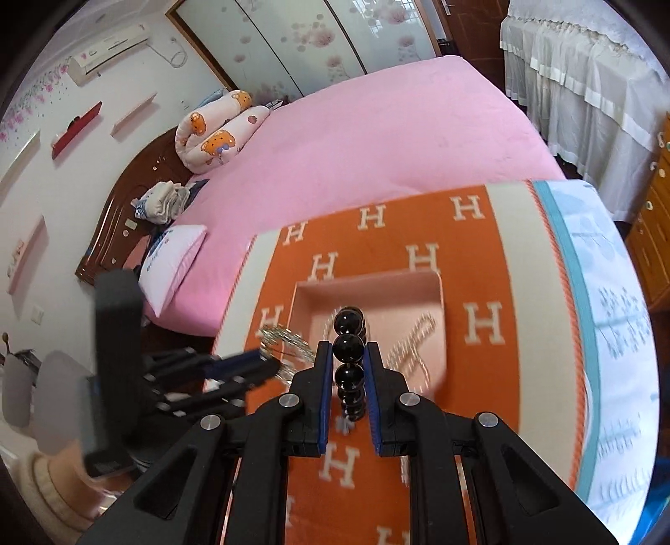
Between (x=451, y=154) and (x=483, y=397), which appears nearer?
(x=483, y=397)

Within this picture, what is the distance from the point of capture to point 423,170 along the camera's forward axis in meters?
0.585

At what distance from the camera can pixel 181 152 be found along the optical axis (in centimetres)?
140.1

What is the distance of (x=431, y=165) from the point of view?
1.924 feet

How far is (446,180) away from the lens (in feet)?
1.771

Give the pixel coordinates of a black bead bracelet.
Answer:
(347, 348)

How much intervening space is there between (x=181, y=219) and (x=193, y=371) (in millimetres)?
1407

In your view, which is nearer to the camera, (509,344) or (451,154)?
(509,344)

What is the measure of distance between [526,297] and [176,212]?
5.576 ft

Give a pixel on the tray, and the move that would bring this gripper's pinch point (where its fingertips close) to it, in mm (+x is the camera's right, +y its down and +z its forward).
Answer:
(376, 283), offset (33, -42, 157)

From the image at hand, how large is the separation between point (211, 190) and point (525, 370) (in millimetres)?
1525

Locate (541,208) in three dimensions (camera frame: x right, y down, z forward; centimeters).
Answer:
(27.3, -11.2, 27.1)

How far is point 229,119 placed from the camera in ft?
4.614

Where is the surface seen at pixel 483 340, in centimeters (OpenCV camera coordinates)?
(14.4, 5.4, 23.8)

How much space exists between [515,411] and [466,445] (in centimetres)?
19.5

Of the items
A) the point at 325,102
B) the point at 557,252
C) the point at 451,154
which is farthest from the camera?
the point at 325,102

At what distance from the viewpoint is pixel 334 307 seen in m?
0.332

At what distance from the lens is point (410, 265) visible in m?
0.322

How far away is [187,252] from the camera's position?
838 millimetres
